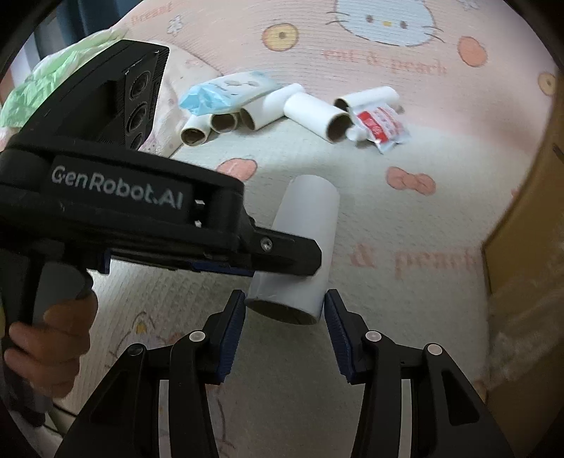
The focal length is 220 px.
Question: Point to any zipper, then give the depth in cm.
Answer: not in view

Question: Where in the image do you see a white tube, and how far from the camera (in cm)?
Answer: [307, 210], 14.5 cm

